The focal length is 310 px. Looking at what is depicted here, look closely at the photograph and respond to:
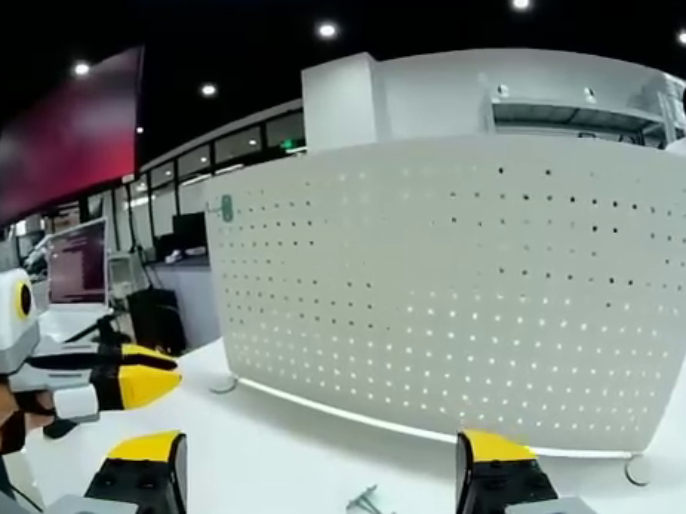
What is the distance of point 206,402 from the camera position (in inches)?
17.90

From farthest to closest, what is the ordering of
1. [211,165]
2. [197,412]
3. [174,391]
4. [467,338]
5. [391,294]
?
[211,165], [174,391], [197,412], [391,294], [467,338]

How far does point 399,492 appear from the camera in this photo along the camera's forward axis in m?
0.267

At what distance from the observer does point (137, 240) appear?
4690mm

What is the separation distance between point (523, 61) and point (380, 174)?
2907 millimetres

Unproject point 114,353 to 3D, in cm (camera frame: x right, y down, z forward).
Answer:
(-17.6, 7.1, 18.7)

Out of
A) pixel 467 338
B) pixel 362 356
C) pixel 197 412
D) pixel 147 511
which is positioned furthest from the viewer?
pixel 197 412

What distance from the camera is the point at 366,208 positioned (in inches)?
14.08

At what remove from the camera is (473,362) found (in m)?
0.321

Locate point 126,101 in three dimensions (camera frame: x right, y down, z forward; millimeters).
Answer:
(-469, -368, 515)

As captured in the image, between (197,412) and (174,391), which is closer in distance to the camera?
(197,412)

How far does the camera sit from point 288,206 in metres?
0.410

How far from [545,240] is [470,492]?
0.277 m

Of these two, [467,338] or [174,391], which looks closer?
[467,338]

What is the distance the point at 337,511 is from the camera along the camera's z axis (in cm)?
24.5

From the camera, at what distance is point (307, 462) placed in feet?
1.063

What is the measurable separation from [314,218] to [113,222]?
610.6 centimetres

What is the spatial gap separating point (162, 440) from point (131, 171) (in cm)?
65.4

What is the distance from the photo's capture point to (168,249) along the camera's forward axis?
2.634 metres

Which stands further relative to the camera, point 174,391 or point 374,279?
point 174,391

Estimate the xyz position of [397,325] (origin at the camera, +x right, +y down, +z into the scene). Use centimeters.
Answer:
(6.5, 8.0, 36.1)

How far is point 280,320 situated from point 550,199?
38.7 centimetres

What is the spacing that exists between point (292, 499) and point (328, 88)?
3.032 m
